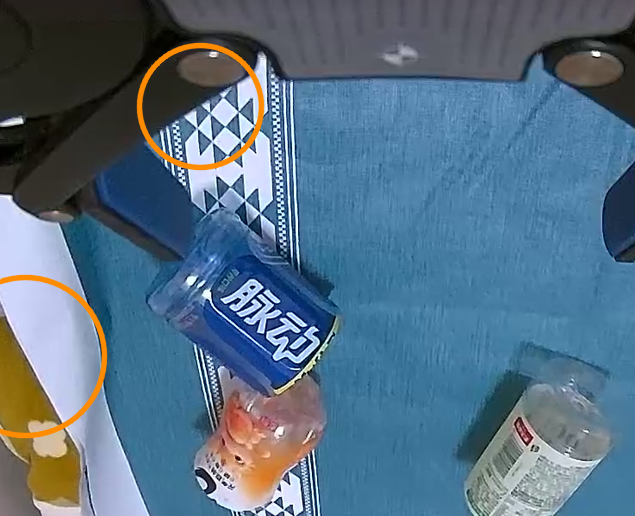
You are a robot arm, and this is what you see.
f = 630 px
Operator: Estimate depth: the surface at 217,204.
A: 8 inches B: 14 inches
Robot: B
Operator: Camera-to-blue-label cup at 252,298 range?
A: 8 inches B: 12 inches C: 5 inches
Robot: B
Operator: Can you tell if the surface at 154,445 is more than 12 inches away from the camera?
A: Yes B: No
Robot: A
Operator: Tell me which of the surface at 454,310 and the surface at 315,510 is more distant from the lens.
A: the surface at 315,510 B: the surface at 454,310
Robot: A
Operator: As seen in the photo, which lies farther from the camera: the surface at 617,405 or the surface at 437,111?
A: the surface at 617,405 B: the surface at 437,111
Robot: A
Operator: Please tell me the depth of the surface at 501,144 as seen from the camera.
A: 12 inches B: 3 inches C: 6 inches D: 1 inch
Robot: A
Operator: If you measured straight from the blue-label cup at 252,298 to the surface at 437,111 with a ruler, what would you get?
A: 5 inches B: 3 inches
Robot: A
